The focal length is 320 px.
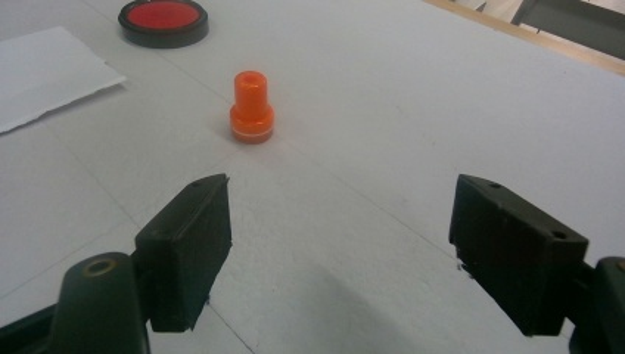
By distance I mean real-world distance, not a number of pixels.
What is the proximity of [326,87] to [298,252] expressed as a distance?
13.8 cm

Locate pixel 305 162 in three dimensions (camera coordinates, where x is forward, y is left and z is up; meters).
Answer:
(0.188, 0.004, 0.008)

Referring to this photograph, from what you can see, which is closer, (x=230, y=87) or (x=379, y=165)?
(x=379, y=165)

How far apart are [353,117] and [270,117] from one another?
62mm

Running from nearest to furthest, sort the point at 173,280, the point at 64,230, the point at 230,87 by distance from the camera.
the point at 173,280 < the point at 64,230 < the point at 230,87

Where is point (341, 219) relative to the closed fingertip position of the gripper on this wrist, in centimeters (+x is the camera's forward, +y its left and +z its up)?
(5.3, -0.6, -1.5)

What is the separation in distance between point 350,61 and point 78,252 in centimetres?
22.9

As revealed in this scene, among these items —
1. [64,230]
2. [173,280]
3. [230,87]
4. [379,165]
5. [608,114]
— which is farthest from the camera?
[608,114]

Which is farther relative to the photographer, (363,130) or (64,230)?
(363,130)

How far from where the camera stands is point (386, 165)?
19.4 cm

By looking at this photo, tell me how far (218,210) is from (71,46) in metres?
0.24

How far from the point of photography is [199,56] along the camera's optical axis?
251 mm

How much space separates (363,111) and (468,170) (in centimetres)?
7.9

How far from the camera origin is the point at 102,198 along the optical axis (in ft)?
0.52

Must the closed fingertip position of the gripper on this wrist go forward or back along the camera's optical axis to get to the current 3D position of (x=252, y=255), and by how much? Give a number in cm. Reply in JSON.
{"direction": "forward", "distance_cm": 3.5}

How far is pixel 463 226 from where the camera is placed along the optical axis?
0.09 metres

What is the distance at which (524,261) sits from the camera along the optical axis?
70 mm

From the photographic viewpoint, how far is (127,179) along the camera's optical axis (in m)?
0.17

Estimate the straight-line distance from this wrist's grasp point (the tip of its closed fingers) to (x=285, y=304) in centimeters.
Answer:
5.6

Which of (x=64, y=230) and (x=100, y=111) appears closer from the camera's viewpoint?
(x=64, y=230)

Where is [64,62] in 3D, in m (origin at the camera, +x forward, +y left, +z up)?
(0.226, 0.176, 0.081)

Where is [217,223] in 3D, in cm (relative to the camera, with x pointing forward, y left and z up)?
(8.7, 2.6, -1.3)

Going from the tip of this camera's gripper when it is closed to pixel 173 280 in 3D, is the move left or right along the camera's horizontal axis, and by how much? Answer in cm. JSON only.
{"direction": "left", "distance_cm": 3.8}

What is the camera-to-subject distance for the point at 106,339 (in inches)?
1.84

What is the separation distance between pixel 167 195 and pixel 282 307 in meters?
0.08

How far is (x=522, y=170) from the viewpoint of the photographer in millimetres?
206

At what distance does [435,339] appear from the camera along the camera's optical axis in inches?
5.20
